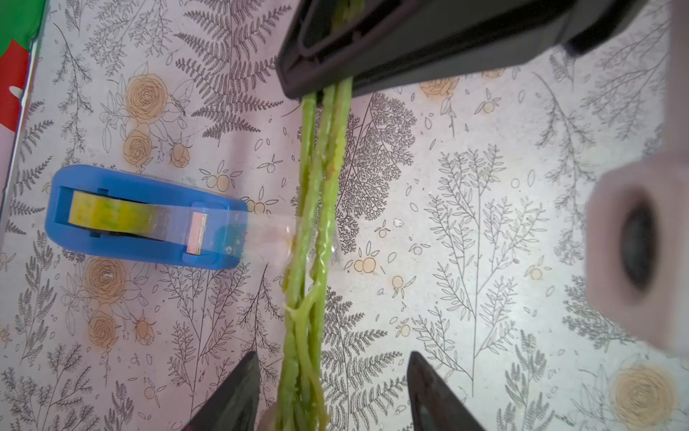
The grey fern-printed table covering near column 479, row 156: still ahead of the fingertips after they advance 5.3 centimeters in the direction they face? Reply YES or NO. YES
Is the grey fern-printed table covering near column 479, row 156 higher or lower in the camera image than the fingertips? higher
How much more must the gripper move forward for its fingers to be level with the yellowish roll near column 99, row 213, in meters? 0.07
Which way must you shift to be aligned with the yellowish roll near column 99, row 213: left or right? left
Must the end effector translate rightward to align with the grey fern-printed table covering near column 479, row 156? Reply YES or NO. YES
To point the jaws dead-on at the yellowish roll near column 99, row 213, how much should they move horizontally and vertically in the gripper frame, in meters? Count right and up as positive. [-0.14, 0.03]
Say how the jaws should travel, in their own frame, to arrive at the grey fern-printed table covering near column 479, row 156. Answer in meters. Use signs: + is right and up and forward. [0.10, 0.05, 0.11]
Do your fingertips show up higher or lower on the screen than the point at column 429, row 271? lower
